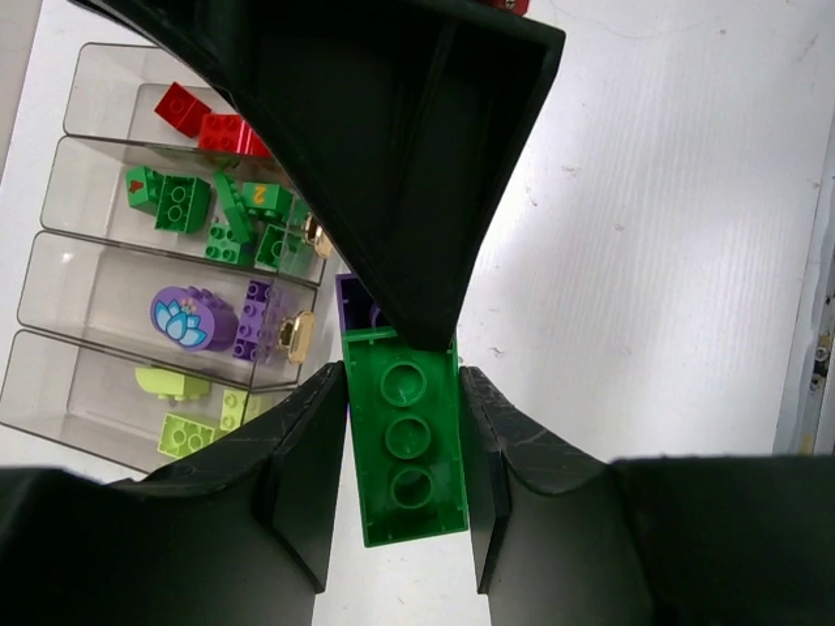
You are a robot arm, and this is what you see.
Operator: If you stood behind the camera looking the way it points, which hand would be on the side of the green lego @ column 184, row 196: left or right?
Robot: left
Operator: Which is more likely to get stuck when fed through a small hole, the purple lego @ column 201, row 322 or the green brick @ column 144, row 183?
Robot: the purple lego
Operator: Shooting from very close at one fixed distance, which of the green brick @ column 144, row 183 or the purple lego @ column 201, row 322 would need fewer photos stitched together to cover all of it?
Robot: the green brick
